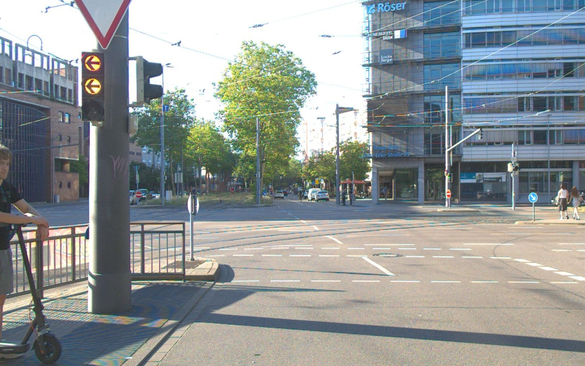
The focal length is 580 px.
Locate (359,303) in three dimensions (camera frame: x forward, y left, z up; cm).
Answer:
(805, -93, -160)

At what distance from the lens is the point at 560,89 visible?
58217mm

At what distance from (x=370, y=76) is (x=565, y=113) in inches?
806

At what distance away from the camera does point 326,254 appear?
47.1 ft

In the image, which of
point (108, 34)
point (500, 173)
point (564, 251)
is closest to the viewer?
point (108, 34)

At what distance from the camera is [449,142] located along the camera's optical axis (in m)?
60.2

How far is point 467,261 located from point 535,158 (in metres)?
50.4

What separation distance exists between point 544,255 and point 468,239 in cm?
388

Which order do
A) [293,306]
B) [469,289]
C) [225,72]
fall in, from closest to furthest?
[293,306] → [469,289] → [225,72]

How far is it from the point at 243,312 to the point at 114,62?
3.44m

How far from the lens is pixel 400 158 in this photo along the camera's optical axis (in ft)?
207

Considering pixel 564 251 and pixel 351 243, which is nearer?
pixel 564 251

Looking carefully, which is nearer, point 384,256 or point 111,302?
point 111,302

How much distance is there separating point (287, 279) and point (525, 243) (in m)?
9.90

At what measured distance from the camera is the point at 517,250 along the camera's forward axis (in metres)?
15.2

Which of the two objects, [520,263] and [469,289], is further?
[520,263]

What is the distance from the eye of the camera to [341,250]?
15.2 meters

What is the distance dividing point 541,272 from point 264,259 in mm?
5936

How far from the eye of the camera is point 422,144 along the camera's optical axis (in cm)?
6241

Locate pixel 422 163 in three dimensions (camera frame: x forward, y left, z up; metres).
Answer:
(62.37, -14.14, 1.96)

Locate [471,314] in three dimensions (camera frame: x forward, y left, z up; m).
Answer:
(7.26, -2.28, -1.59)

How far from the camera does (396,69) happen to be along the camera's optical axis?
63.5 meters

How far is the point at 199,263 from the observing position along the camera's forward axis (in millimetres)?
11646
